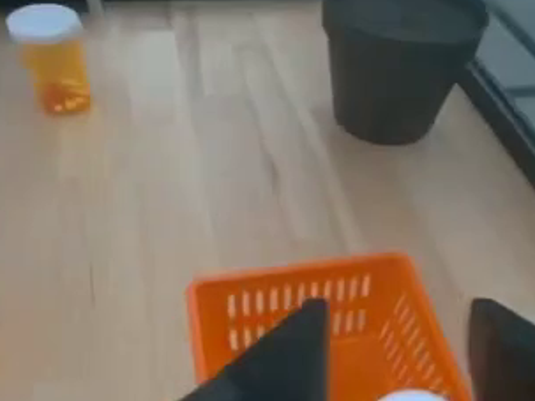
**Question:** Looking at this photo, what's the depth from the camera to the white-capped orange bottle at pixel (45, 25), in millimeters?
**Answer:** About 385 mm

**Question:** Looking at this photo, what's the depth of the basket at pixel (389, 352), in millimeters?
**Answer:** About 313 mm

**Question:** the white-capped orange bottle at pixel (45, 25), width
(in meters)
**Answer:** About 0.040 m

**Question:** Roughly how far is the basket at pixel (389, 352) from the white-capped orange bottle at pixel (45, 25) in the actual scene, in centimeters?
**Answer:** About 31.5 cm

